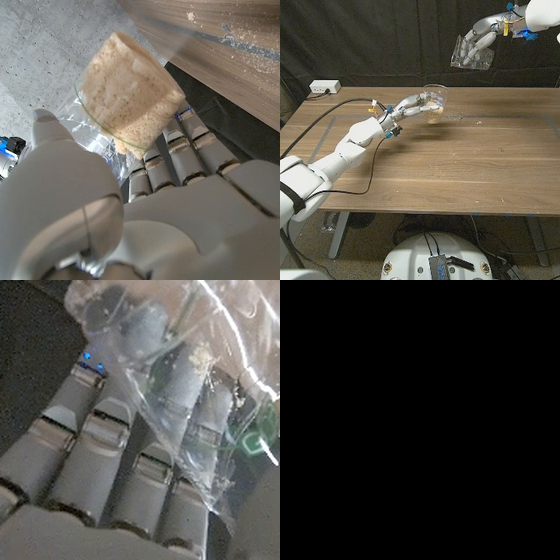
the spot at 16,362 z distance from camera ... 46.4 centimeters
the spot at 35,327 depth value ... 48.9 centimeters
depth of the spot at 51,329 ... 50.3 centimeters
